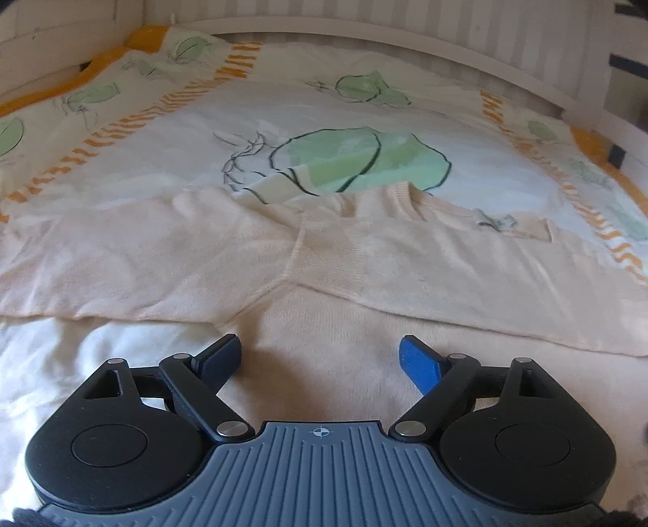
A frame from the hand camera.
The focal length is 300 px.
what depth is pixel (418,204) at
26.4 cm or so.

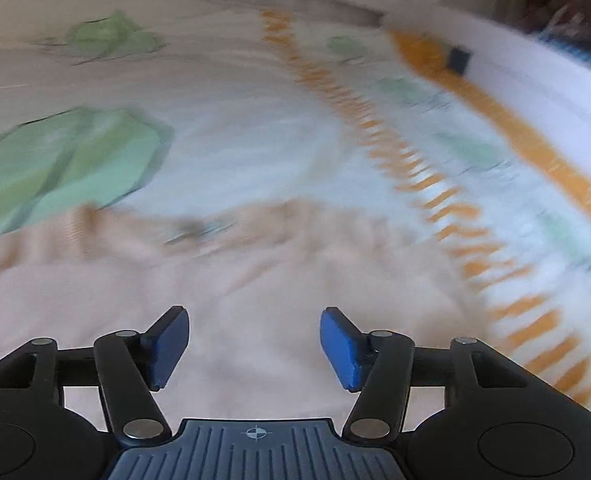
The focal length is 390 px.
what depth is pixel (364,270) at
28.5 cm or so.

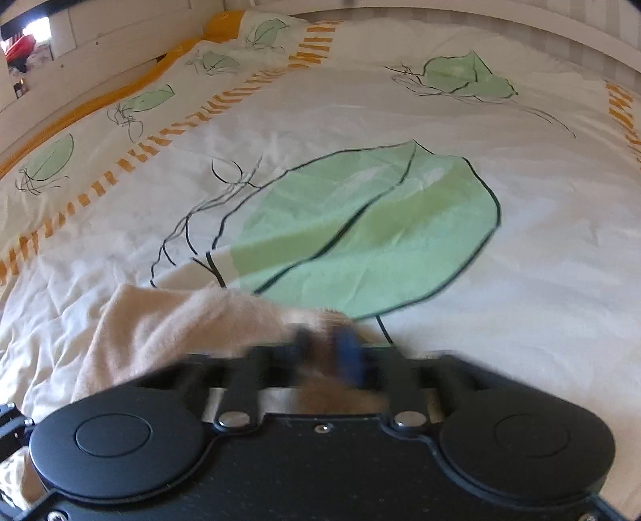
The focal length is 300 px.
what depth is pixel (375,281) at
19.2 cm or so.

